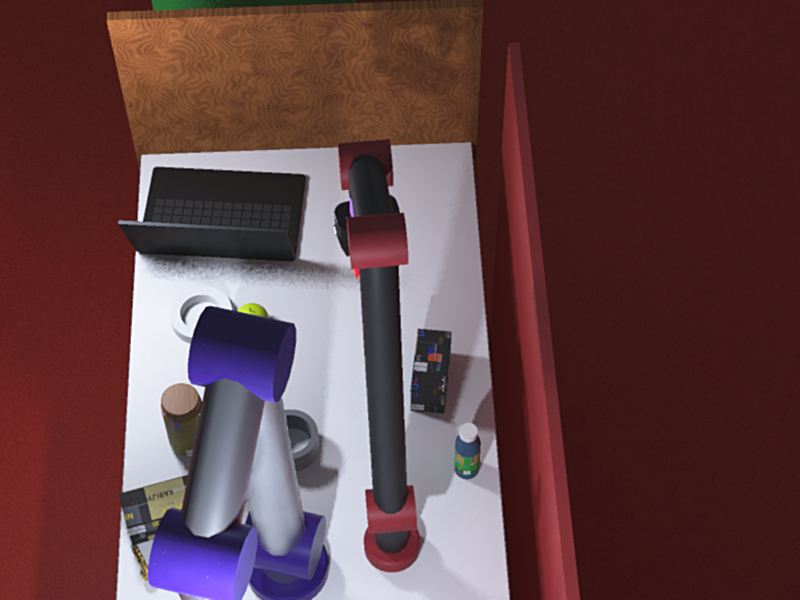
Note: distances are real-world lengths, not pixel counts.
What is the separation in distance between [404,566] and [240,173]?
0.899m

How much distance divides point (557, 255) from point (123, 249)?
3.434 ft

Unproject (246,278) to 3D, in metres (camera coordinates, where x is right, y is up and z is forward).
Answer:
(-0.288, 0.040, 3.180)

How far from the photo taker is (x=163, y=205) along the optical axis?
3262mm

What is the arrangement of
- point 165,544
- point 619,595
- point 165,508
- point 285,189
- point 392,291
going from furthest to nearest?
point 619,595
point 285,189
point 165,508
point 392,291
point 165,544

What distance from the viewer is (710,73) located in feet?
14.399

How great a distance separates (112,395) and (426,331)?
1105 mm

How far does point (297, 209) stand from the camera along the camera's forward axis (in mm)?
3255

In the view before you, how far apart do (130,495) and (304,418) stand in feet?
1.079

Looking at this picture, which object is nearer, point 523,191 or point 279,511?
point 279,511

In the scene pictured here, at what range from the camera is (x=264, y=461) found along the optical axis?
2399mm

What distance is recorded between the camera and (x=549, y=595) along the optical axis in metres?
2.785

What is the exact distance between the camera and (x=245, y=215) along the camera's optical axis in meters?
3.247

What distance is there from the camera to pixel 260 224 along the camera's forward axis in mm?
3236

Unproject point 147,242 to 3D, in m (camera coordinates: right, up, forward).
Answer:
(-0.468, 0.106, 3.135)

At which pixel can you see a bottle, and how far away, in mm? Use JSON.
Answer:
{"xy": [467, 452], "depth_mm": 2861}

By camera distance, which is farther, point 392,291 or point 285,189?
point 285,189

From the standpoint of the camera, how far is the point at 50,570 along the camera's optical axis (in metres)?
3.618

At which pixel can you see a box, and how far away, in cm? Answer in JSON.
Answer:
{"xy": [430, 371], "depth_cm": 297.6}
